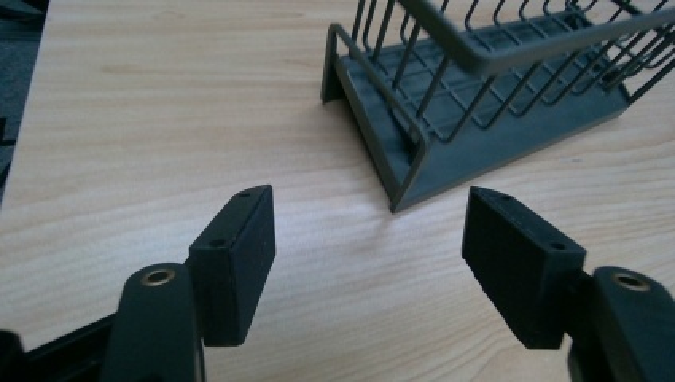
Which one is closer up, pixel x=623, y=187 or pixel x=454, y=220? Pixel x=454, y=220.
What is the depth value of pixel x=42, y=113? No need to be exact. Approx. 19 centimetres.
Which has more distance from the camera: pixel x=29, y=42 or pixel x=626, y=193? Pixel x=29, y=42.
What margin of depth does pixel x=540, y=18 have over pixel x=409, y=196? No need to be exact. Approx. 7 centimetres.
